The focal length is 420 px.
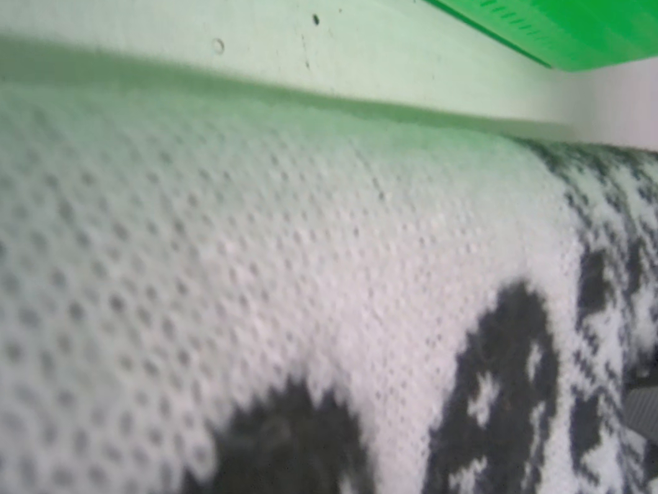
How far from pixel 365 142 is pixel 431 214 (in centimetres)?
2.1

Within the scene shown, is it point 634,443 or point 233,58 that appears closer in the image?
point 233,58

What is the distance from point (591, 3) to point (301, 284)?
166 millimetres

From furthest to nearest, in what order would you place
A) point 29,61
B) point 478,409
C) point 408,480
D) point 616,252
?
point 616,252 → point 478,409 → point 408,480 → point 29,61

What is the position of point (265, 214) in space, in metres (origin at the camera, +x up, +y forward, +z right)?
(0.005, 0.069, -0.011)

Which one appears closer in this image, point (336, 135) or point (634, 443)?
point (336, 135)

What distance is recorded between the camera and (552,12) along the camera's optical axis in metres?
0.18

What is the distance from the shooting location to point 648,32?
0.21 metres

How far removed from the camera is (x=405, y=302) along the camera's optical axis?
0.09 metres

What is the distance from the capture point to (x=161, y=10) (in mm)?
86

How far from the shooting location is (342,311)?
7.9cm

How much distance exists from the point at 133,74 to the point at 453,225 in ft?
0.25

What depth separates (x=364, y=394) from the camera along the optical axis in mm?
83

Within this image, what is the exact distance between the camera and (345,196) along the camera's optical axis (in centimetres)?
8.1

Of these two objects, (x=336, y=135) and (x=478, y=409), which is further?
(x=478, y=409)

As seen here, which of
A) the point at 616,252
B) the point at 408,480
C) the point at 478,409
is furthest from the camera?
the point at 616,252

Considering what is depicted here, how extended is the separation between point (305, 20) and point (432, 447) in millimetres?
106

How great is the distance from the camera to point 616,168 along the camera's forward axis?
191 millimetres

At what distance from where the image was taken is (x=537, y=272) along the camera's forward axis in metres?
0.13

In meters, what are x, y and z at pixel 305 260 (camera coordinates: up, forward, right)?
(-0.002, 0.073, -0.005)

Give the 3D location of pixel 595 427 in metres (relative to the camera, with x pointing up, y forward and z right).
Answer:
(-0.059, 0.159, 0.089)
